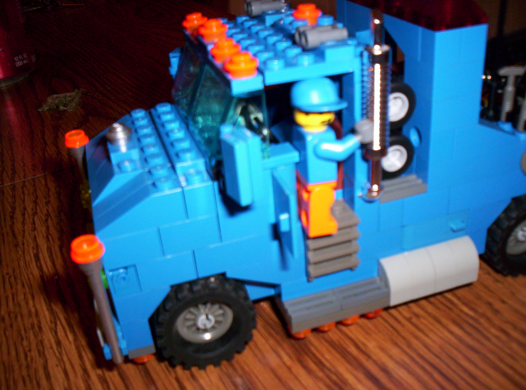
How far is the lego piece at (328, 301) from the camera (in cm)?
17.2
